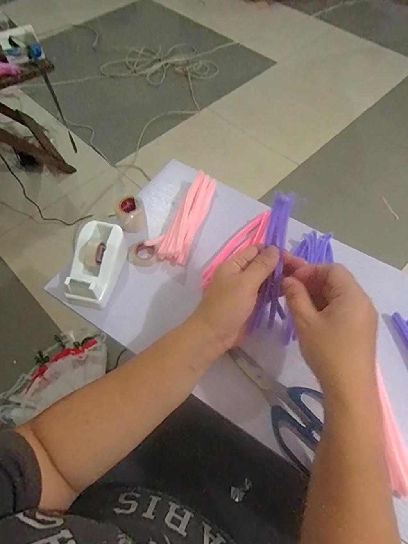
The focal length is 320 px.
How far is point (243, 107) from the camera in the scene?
4.995ft

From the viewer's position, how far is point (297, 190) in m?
1.41

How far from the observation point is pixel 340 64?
2.09 metres

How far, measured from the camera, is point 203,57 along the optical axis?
5.642 ft

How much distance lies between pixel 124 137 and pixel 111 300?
168.5 cm

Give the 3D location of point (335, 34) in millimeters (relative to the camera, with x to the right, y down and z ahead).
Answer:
(826, -1491, 2014)

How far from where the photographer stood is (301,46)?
2103 millimetres

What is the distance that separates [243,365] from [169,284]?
13.7 centimetres

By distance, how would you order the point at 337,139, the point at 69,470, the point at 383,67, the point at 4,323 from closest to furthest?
the point at 69,470 < the point at 4,323 < the point at 337,139 < the point at 383,67

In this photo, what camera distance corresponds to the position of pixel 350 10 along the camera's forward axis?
1.99 m

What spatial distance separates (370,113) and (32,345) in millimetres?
1759

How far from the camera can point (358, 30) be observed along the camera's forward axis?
6.633 ft

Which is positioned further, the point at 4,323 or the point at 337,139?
the point at 337,139

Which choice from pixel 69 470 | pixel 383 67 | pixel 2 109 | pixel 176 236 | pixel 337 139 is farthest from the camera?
pixel 383 67

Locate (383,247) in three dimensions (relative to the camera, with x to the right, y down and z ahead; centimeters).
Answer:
(70.8, -9.8, 126.9)

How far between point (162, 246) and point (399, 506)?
368 mm

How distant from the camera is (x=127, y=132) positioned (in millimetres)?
1839

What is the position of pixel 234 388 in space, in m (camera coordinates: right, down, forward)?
(0.033, 0.129, 0.357)

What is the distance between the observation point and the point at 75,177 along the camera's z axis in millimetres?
1371

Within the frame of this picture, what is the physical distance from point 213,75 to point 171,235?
165.8 cm

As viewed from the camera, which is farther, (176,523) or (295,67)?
(295,67)

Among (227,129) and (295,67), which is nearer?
(227,129)

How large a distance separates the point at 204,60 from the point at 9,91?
38.98 inches
